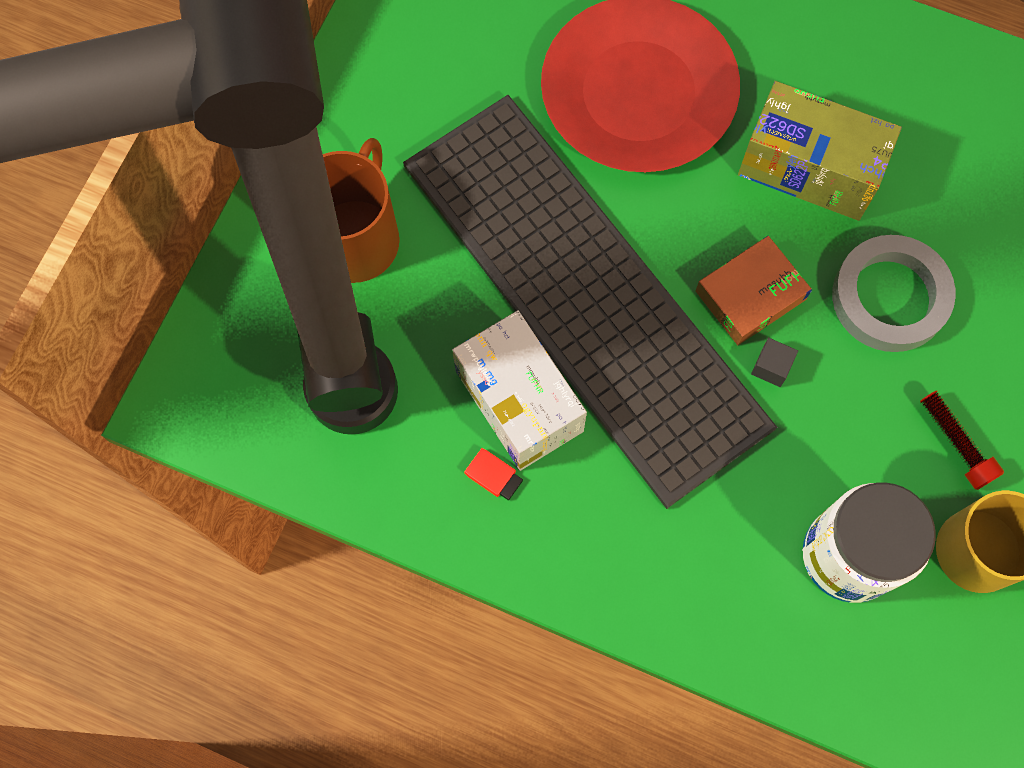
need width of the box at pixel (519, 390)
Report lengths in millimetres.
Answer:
78 mm.
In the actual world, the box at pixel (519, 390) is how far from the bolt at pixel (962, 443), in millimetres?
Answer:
415 mm.
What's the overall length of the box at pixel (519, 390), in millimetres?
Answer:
128 mm.
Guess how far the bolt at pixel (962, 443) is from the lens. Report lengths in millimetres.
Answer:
1181 mm.
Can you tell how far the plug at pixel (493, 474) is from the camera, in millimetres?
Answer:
1187 mm.
